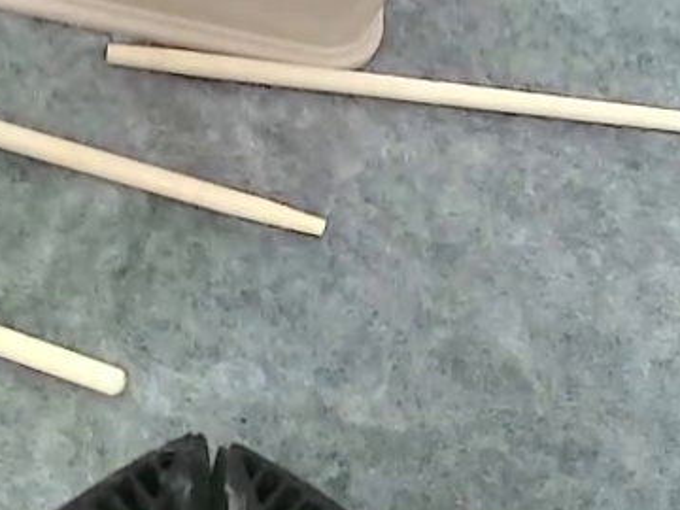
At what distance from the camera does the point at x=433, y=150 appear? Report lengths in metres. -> 0.212
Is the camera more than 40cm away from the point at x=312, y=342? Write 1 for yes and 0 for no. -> 0
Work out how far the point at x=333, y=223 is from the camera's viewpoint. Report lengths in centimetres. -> 19.4
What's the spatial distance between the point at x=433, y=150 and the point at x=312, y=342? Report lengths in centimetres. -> 6.1
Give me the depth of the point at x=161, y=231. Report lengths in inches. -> 7.1
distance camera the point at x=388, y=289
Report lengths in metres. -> 0.190
